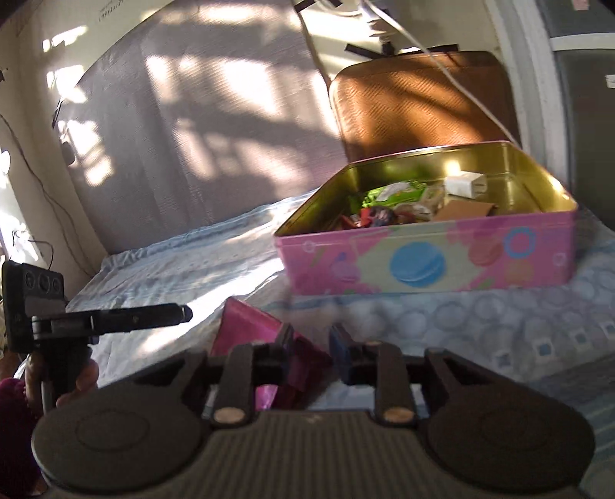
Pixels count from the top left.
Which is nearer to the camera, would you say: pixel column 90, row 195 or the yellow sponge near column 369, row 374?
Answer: yellow sponge not found
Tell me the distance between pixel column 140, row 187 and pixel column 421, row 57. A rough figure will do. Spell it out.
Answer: sixty-nine centimetres
